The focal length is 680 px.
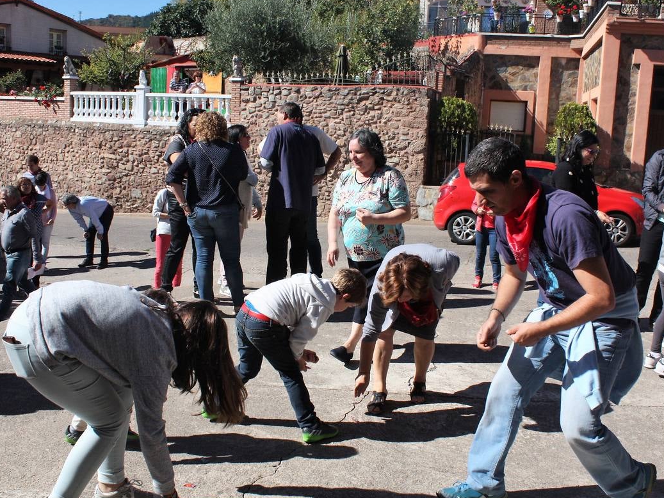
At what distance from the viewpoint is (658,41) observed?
607 inches

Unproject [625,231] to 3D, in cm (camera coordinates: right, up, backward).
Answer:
(484, 29, -1114)

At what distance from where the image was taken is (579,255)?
2816 mm

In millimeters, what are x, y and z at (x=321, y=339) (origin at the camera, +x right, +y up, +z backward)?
(-95, -796, -5979)

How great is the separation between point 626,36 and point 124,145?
40.7 feet

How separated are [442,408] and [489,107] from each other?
62.6 ft

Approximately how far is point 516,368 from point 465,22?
21.5 meters

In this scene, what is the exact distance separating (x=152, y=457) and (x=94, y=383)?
1.32 feet

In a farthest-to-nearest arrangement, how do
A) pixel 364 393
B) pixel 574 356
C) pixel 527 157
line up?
pixel 527 157, pixel 364 393, pixel 574 356

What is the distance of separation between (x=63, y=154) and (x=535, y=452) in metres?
17.3

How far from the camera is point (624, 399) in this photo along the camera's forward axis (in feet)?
15.5

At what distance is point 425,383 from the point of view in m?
4.83

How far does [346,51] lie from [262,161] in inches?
429

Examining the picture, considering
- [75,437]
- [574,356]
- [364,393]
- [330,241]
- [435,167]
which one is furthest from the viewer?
[435,167]

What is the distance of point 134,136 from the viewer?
55.9 feet

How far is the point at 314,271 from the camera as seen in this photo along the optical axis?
22.5 ft

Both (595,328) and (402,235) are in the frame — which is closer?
(595,328)

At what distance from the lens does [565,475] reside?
368 centimetres

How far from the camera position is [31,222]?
692 centimetres

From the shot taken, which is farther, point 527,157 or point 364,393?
point 527,157

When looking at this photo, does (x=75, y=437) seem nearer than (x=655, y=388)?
Yes

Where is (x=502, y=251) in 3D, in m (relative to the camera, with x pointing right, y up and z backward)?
(0.85, -0.01, -3.37)

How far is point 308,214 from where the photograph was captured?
21.3ft
